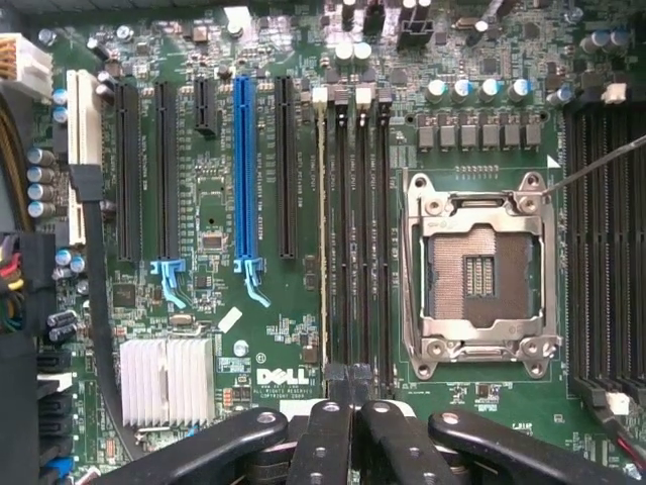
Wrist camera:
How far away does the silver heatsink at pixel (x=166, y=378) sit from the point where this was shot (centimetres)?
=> Approx. 19.6 centimetres.
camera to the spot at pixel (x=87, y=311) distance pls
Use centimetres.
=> Approx. 20.8 centimetres.
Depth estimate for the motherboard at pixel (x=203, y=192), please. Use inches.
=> Approx. 8.1 inches.
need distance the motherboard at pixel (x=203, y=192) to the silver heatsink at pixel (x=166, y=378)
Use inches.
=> Approx. 3.7 inches.
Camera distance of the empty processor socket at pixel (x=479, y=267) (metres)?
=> Approx. 0.197 metres.
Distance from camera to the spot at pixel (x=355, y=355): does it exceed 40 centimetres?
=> No.
